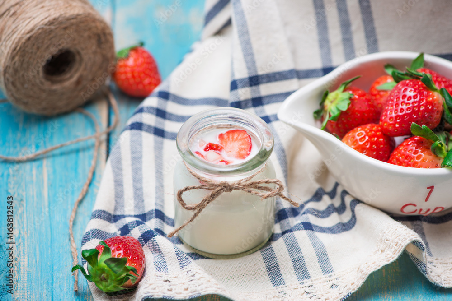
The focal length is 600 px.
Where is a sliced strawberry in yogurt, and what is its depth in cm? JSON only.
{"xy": [236, 143], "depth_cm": 35.8}
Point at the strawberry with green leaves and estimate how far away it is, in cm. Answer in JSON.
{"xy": [114, 265], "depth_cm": 33.8}
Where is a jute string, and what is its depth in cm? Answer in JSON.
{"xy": [228, 188], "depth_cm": 34.1}
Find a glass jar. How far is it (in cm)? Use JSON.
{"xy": [233, 207], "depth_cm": 35.5}
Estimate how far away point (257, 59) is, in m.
0.455
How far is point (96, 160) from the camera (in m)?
0.451
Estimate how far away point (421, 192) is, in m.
0.367
